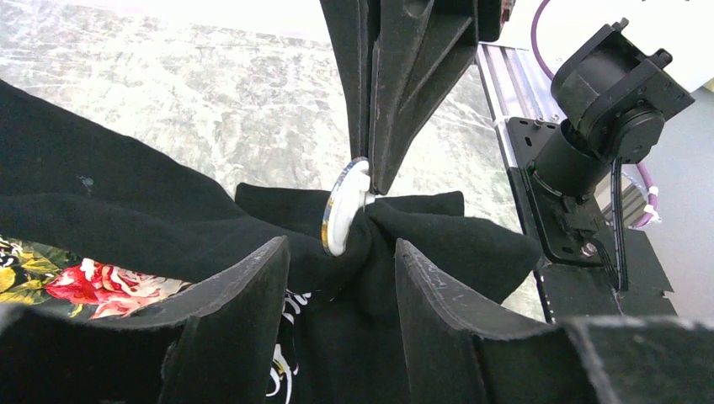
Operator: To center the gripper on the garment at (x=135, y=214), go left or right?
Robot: Hmm, left.
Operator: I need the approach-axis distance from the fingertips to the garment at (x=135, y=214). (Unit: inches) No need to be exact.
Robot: 3 in ahead.
